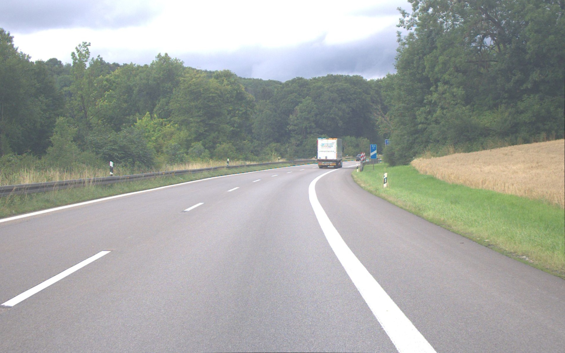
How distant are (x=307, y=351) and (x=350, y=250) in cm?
884

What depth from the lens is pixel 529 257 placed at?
15972 mm

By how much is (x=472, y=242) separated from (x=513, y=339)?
400 inches

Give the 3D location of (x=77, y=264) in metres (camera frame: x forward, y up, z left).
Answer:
(14.30, -1.29, 2.88)

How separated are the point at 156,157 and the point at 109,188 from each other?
23046 mm

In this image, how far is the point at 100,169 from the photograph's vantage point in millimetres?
45826

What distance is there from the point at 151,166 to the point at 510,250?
148 feet

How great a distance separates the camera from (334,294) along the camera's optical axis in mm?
11555

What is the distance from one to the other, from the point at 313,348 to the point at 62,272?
19.0 ft

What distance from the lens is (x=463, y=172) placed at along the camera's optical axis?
56430 millimetres

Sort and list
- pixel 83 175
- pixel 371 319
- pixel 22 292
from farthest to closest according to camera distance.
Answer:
1. pixel 83 175
2. pixel 22 292
3. pixel 371 319

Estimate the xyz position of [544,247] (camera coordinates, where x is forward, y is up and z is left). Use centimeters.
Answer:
(1639, -121, -429)

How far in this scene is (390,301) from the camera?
1097 cm

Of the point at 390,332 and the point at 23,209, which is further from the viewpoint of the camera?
the point at 23,209

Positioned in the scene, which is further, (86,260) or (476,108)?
(476,108)

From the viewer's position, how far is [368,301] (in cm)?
1099

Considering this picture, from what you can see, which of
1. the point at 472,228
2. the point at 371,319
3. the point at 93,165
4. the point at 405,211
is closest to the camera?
the point at 371,319

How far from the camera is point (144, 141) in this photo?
62449mm

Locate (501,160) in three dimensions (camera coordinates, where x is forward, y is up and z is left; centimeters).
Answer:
(6313, 78, -1382)

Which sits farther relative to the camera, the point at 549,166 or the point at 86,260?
the point at 549,166

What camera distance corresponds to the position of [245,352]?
7.99 metres

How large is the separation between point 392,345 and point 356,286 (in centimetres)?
387

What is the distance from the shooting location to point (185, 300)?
10939mm
